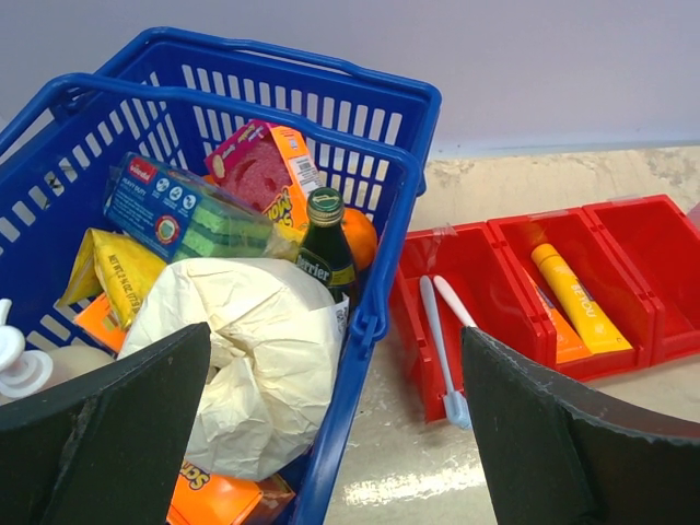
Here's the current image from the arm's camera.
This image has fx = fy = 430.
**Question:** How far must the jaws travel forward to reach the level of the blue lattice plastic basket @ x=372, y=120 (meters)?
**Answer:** Around 0.29 m

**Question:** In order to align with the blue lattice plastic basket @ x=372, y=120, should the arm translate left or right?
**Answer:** Right

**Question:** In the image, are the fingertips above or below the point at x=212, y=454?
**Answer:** Above

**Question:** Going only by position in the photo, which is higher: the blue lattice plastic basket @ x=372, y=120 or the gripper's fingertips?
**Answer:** The blue lattice plastic basket @ x=372, y=120

